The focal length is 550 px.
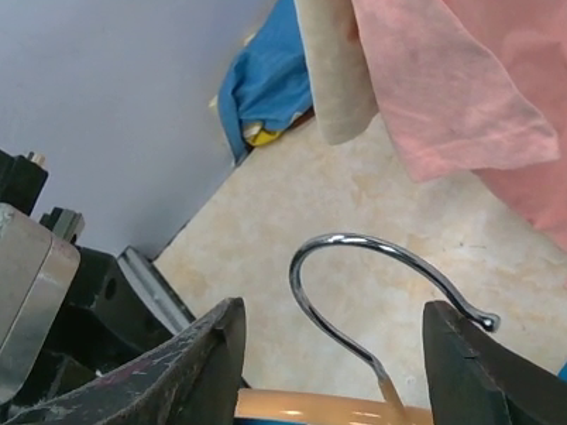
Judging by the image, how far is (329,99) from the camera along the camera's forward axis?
412mm

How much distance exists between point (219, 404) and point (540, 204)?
0.482 m

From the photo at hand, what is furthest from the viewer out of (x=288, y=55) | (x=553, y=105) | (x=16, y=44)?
(x=288, y=55)

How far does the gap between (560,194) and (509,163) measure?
20.8 cm

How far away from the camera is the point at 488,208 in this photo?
0.581 m

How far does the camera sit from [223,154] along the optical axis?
883 mm

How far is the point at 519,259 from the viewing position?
534mm

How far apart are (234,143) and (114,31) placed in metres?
0.211

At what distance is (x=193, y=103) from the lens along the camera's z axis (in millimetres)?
821

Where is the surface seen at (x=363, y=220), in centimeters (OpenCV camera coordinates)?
(9.7, 1.0, 66.4)

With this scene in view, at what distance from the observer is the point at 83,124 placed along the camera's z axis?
2.456 ft

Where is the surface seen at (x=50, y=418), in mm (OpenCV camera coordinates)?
(-31, 28, 77)

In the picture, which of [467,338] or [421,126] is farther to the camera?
[421,126]

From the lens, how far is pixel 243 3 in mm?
800

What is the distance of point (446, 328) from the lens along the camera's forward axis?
0.378 ft

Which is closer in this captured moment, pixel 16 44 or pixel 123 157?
pixel 16 44

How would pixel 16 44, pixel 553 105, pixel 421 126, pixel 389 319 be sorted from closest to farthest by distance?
1. pixel 421 126
2. pixel 553 105
3. pixel 389 319
4. pixel 16 44

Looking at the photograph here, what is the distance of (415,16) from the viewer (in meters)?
0.302

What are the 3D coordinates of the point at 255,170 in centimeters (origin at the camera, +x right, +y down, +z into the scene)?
(-3.8, -6.1, 81.4)

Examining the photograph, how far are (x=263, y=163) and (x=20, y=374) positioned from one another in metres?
0.657

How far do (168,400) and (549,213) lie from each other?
0.512 meters

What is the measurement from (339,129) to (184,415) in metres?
0.358

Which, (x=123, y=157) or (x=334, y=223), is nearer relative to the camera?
(x=334, y=223)
